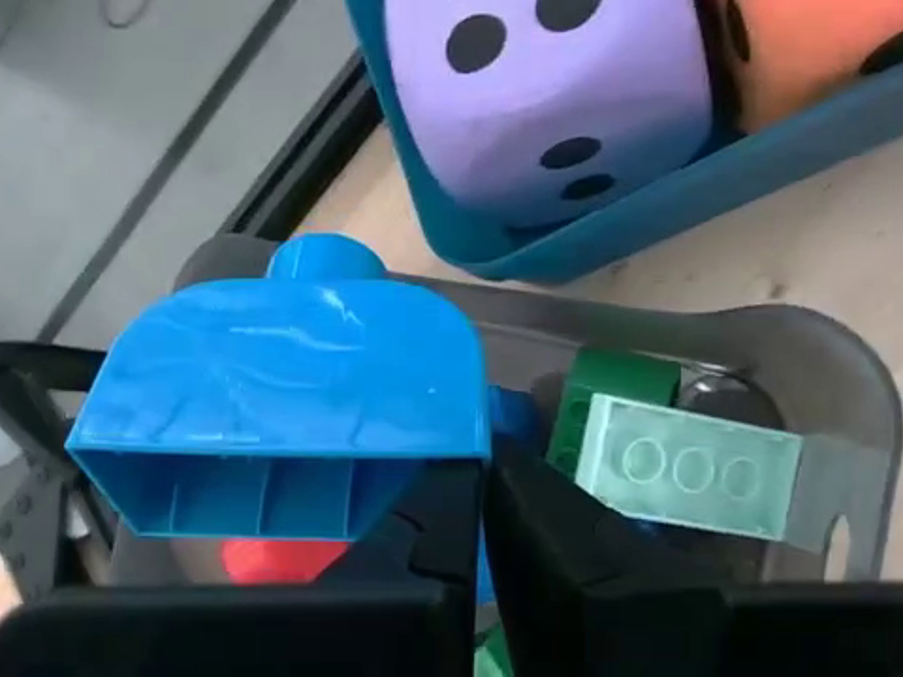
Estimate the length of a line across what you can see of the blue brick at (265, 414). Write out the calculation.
True size ≈ 6.7 cm
Opposite edges: (118, 512), (442, 299)
Apparent size = √((442 − 118)² + (512 − 299)²) = 388 px
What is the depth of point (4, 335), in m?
1.83
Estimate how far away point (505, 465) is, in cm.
8.9
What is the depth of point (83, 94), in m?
1.79
